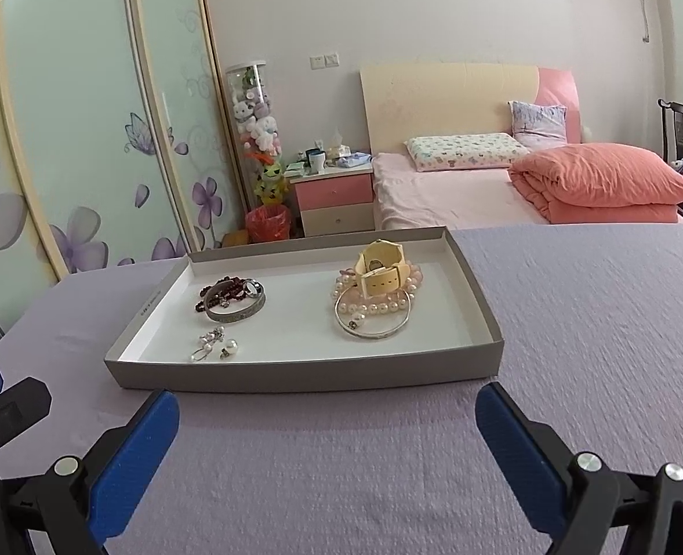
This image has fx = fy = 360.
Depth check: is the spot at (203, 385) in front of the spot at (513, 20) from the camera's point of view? yes
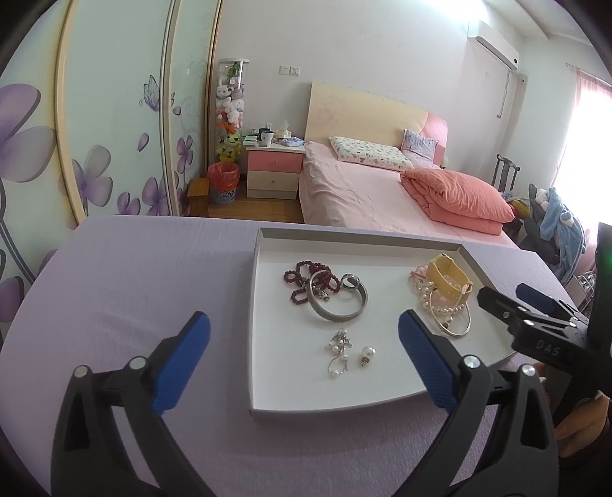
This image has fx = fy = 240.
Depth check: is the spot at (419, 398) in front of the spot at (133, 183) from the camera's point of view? yes
